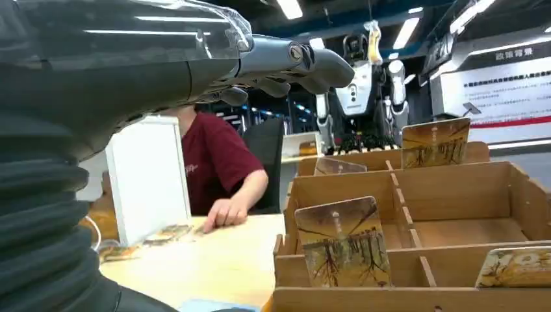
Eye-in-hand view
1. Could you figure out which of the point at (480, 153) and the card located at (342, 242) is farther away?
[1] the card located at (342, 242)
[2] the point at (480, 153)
2
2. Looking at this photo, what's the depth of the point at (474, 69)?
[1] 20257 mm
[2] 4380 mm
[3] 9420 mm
2
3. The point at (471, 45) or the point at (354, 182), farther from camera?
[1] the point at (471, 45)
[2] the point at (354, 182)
1
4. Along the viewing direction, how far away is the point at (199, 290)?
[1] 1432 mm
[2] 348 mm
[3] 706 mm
2
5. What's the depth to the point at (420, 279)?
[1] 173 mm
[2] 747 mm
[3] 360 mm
1
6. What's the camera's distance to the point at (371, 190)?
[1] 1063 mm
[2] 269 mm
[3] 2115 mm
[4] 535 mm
2
